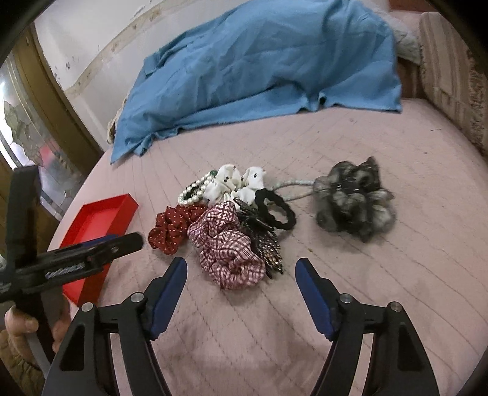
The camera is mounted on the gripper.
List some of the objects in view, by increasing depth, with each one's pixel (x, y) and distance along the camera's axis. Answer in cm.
- plaid scrunchie: [226, 254]; 15.0 cm
- black beaded hair clip: [264, 244]; 17.6 cm
- red polka dot scrunchie: [170, 231]; 20.8 cm
- black sheer scrunchie: [261, 194]; 21.5 cm
- white scrunchie: [228, 184]; 24.0 cm
- pearl hair tie: [193, 193]; 24.7 cm
- red box: [113, 215]; 34.3 cm

